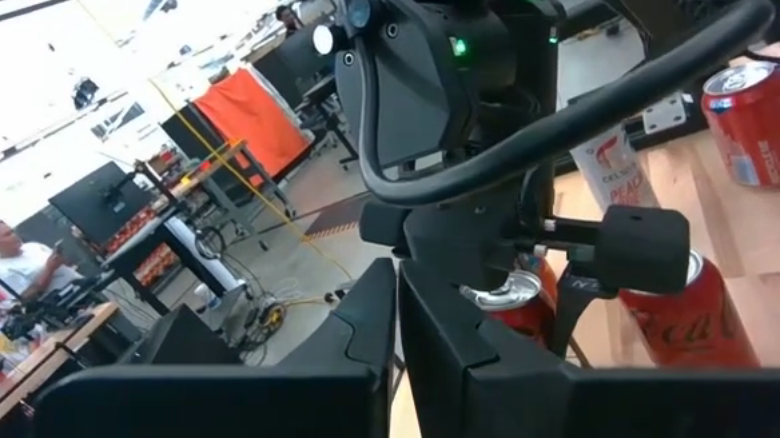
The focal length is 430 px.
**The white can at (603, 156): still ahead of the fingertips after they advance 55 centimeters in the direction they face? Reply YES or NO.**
NO.

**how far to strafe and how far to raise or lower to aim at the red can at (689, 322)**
Right: 21.4 centimeters, down: 12.0 centimeters.

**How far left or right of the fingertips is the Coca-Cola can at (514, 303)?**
Right: 8.7 centimeters.

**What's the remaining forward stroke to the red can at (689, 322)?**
14.8 centimeters.

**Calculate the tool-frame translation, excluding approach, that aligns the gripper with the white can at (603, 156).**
Right: 24.8 centimeters, down: 5.5 centimeters.

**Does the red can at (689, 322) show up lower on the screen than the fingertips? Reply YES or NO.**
YES.

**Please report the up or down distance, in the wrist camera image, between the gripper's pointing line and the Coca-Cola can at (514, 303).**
Down: 9.5 centimeters.

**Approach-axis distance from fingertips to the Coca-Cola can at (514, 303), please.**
13.3 centimeters.

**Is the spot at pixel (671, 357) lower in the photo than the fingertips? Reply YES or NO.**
YES.

